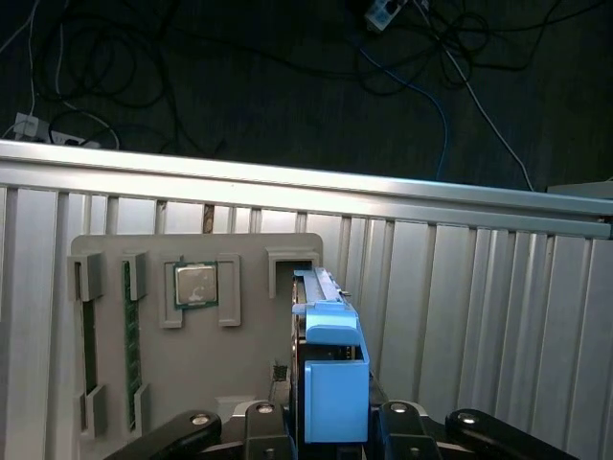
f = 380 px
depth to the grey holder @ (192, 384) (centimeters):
32
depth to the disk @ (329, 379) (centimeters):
12
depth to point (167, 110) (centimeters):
108
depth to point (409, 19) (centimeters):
113
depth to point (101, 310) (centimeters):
31
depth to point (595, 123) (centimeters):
120
